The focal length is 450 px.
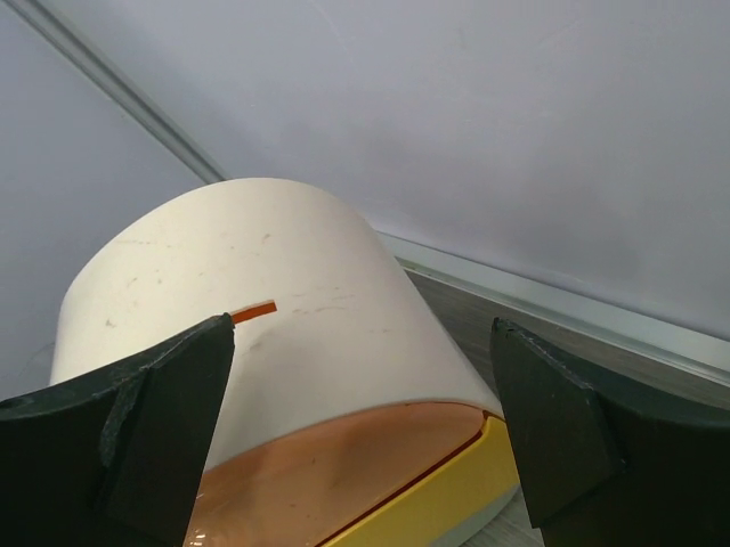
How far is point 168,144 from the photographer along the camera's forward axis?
61.6 cm

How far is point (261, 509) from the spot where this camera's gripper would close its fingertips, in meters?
0.071

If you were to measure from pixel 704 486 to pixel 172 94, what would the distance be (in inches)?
22.81

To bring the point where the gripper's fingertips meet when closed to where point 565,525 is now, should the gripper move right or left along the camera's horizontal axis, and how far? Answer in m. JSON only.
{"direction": "right", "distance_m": 0.045}

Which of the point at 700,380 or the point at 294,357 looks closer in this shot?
the point at 294,357

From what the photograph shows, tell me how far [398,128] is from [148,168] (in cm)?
44.4

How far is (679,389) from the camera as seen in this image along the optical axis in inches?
11.67

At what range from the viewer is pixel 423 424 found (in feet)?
0.538

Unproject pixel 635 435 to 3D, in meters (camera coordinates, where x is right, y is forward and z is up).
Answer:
(0.042, 0.069, -0.025)

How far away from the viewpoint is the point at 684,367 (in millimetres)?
303

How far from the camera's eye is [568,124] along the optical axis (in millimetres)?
228

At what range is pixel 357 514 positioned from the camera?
17.4 cm

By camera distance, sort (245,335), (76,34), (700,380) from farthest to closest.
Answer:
(76,34) → (700,380) → (245,335)

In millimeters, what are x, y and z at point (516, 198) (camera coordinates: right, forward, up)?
(105, 313, 52)

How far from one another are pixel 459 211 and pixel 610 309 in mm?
144

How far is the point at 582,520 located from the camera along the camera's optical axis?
0.086m

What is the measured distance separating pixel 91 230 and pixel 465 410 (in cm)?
59.2

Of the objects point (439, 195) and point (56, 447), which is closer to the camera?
point (56, 447)

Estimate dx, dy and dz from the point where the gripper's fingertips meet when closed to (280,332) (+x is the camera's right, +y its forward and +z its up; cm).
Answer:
(-2.9, 1.5, -0.4)

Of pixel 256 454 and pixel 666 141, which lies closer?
pixel 256 454

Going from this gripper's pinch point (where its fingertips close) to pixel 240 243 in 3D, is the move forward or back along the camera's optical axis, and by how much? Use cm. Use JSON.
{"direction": "forward", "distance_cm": 4.3}

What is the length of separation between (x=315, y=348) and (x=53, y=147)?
0.546m

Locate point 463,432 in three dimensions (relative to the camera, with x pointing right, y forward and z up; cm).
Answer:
(3.8, 17.4, -6.2)

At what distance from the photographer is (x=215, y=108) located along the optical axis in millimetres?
484

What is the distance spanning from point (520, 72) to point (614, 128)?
0.053 metres

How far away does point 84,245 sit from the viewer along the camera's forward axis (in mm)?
588

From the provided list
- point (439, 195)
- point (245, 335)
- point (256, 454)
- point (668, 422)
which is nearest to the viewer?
point (668, 422)
